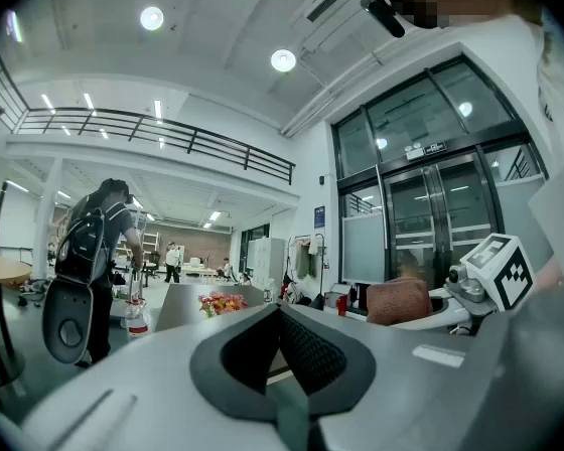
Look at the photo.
Which is farther out, point 214,178 or point 289,148?
Point 289,148

Please report the distance between the lens and point 224,185.
Approx. 2.89 meters

Between point 201,117 and point 296,162, how far is it?
Approx. 2.77 meters

closer one? point 296,162 / point 312,281
Point 312,281

Kindly provide the distance between point 267,243 and point 224,185.
Approx. 1.83 meters

Find the depth of point 267,243.
Approx. 3.96 meters

